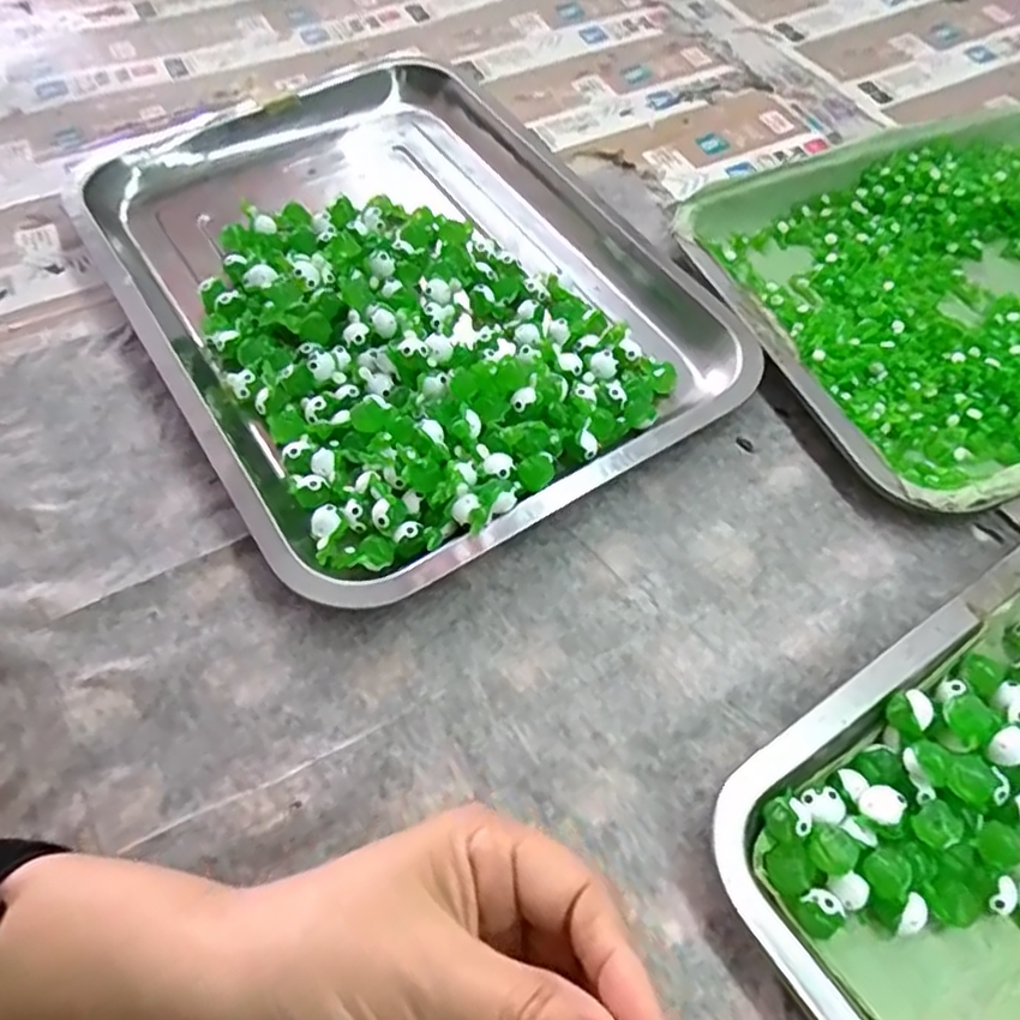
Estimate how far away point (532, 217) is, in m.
0.41
